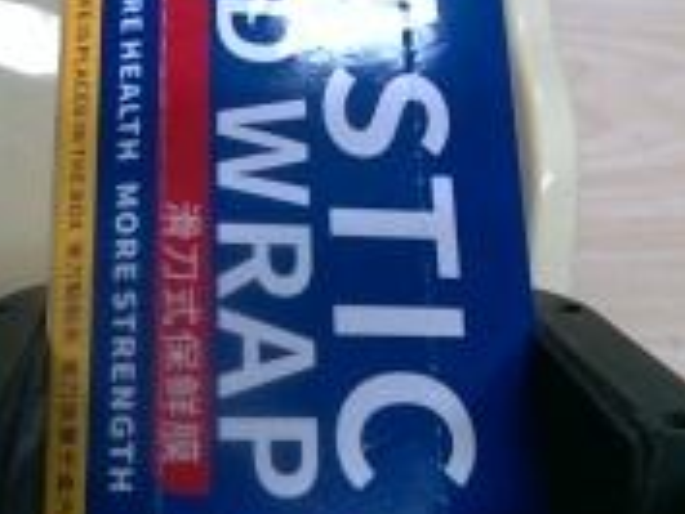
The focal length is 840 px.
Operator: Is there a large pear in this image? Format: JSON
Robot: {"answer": false}
Operator: For this image, determine the depth of pixel (628,9). Give it in cm. Format: JSON
Robot: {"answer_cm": 33.8}
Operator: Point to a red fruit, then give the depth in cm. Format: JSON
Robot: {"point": null, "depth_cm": null}
Operator: Depth estimate for the plastic wrap box seen at (303,311), please. Give it in cm. Format: JSON
Robot: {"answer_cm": 8.9}
